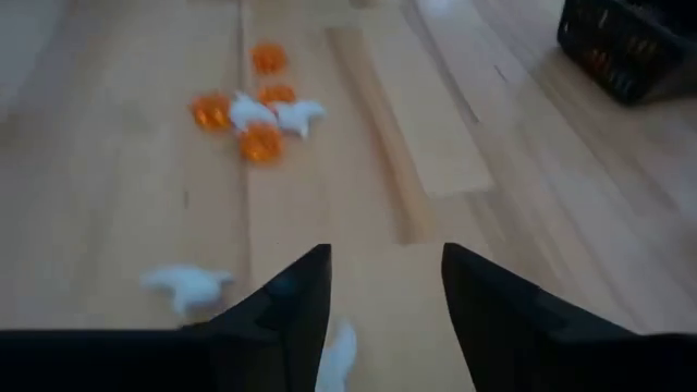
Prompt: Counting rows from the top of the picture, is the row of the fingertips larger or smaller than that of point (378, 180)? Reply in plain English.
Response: The row number is larger for the fingertips.

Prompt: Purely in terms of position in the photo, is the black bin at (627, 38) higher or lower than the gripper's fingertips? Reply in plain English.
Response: In the photo, the black bin at (627, 38) appears higher than the gripper's fingertips.

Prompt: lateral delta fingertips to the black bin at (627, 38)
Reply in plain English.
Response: Just about 16.5 cm right.

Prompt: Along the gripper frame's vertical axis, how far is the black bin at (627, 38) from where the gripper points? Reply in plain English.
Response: About 7.2 cm up.

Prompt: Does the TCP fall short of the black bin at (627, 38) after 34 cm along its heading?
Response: No.

